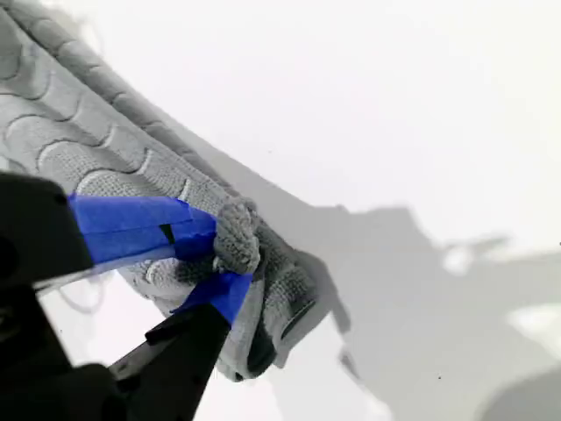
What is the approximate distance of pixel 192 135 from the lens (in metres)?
0.212

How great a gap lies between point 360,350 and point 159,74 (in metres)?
0.175

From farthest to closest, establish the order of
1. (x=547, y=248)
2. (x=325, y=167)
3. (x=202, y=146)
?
(x=202, y=146) → (x=325, y=167) → (x=547, y=248)

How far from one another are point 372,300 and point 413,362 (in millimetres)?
30

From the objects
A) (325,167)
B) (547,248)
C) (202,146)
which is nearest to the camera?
(547,248)

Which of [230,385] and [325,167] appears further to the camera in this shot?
[230,385]

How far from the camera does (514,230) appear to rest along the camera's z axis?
140mm

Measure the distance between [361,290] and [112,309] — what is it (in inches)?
7.43

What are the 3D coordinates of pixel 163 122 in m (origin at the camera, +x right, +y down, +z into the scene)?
(-0.066, -0.048, 0.219)

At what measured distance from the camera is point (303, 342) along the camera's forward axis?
19.8cm

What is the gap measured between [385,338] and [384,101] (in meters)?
0.100

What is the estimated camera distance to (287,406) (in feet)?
0.692

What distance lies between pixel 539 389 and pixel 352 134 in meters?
0.119

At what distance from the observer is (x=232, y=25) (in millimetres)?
186

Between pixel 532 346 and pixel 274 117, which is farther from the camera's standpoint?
pixel 274 117

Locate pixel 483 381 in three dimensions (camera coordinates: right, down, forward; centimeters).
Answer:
(7.8, 6.7, 15.5)

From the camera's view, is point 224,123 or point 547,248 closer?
point 547,248

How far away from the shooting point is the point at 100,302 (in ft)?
0.936

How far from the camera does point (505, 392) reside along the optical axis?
15.1 cm

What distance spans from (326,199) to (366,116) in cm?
4.0

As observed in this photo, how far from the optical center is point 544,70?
0.127m

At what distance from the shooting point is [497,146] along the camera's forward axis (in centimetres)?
13.8

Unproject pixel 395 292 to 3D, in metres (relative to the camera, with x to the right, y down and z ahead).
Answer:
(0.047, 0.035, 0.167)
